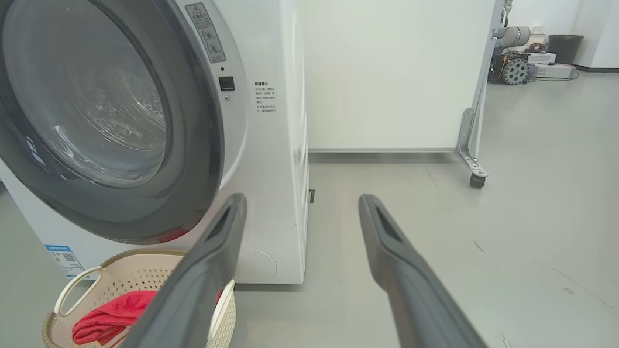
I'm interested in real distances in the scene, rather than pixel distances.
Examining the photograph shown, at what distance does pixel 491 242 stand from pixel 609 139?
3.421 feet

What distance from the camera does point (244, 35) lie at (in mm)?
365

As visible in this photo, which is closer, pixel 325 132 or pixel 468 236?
pixel 468 236

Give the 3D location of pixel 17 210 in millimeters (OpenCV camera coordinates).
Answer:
(-1029, 128, 912)

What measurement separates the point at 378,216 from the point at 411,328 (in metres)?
0.036

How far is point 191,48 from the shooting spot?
288mm

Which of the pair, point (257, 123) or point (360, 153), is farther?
point (360, 153)

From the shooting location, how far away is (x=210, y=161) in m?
0.344

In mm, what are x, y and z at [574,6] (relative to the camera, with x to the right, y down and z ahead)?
(2241, -1414, 2453)

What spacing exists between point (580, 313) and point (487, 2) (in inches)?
31.79

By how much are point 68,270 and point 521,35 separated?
2876mm

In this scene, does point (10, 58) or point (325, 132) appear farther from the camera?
point (325, 132)

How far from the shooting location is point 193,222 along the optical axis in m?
0.407

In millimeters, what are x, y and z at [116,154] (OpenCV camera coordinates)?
(-347, -35, 491)

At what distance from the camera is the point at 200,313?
6.3 centimetres

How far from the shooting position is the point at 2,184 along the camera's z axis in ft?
3.487

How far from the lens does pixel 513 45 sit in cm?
216.0

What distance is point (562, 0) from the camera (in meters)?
2.439

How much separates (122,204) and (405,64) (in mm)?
879

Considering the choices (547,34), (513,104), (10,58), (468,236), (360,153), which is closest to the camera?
(10,58)

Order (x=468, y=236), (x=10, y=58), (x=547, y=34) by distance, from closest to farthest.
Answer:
(x=10, y=58)
(x=468, y=236)
(x=547, y=34)

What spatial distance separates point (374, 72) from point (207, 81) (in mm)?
768

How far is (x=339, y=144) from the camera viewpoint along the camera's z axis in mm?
1108
